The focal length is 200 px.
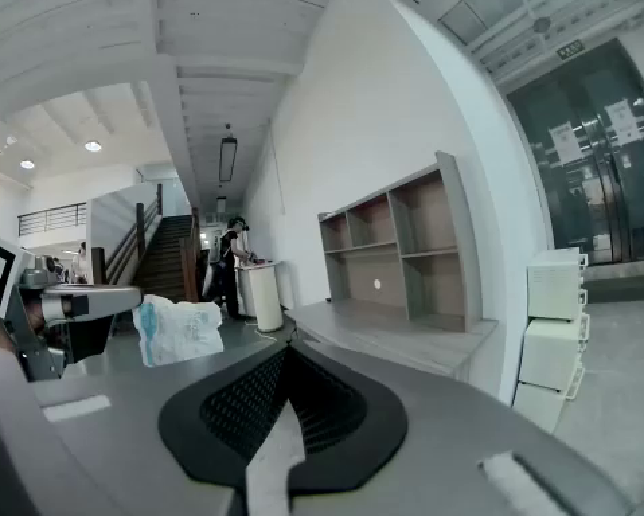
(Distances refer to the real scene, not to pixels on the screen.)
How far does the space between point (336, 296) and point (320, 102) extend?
1.397 m

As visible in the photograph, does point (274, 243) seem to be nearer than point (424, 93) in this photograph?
No

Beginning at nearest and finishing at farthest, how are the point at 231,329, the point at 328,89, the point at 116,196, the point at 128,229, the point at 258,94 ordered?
the point at 328,89 < the point at 258,94 < the point at 231,329 < the point at 116,196 < the point at 128,229

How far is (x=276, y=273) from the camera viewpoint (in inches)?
108.50

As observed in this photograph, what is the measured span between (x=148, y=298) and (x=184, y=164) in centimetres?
334.8

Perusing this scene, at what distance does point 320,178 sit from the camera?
1.467 meters

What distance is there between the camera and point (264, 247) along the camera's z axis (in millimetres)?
3255

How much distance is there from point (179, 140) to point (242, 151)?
0.998 m

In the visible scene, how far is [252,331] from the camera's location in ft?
6.989

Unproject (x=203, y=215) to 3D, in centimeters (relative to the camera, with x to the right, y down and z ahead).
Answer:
(-282.5, -100.4, 428.5)

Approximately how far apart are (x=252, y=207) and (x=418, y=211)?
11.411 feet

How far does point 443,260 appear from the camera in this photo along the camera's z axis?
774mm

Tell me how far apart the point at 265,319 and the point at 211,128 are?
96.06 inches

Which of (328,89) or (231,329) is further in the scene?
(231,329)

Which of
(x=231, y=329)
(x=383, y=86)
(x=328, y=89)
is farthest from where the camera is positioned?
(x=231, y=329)

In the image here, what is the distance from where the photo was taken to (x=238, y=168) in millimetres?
3223

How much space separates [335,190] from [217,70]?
162.3 centimetres

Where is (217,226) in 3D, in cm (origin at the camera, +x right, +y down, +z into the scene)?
(-252.8, -75.3, 445.3)

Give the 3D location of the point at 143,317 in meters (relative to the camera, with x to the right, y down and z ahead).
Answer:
(-0.190, 0.070, 0.167)

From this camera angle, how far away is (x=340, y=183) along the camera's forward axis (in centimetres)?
126.5

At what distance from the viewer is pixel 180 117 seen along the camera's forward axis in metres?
1.607

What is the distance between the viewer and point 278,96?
6.067 feet

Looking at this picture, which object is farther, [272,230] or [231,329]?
[272,230]
